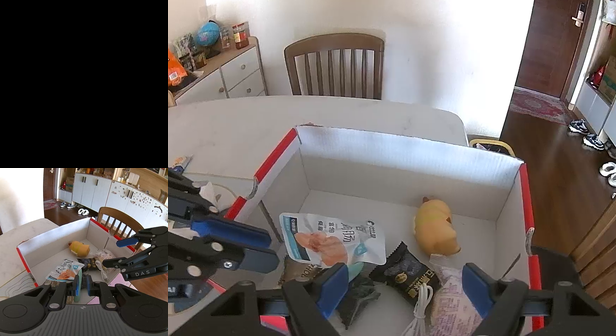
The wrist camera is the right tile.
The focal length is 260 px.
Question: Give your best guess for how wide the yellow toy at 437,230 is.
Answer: About 42mm.

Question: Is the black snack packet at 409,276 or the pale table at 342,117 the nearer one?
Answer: The black snack packet.

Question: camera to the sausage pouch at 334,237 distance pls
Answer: About 256mm.

